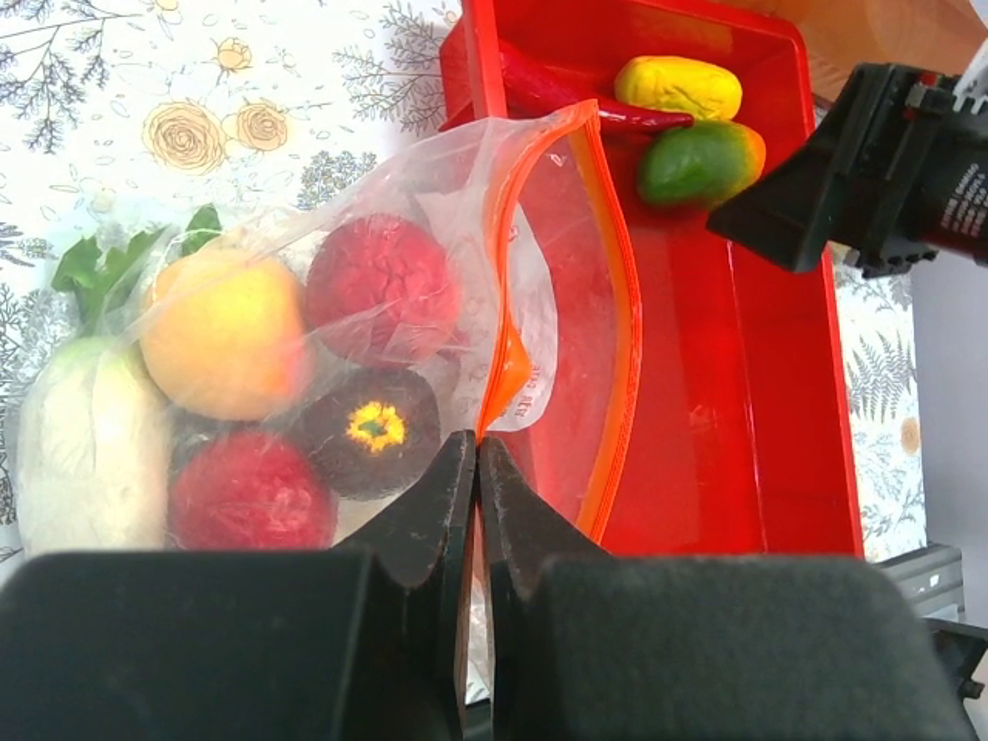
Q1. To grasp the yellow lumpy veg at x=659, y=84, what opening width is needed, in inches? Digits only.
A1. 1.5

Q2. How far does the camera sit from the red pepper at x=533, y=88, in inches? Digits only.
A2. 15.0

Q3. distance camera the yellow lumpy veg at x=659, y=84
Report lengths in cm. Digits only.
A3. 41.5

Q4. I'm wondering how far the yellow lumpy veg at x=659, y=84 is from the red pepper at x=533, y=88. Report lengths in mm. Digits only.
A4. 98

